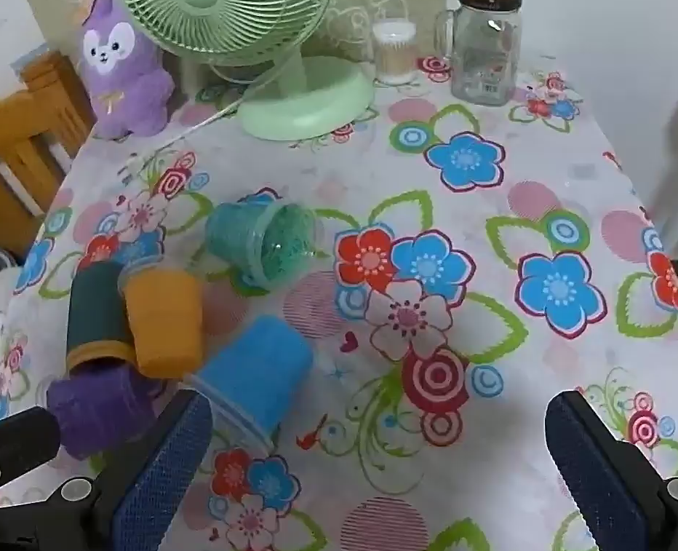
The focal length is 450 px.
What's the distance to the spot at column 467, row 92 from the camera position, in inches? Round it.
19 in

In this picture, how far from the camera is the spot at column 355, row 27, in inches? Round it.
22 in

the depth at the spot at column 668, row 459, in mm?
245 mm

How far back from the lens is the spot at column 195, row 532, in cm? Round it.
28 cm

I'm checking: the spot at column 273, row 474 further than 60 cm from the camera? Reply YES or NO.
NO

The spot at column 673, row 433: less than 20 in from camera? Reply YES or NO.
YES

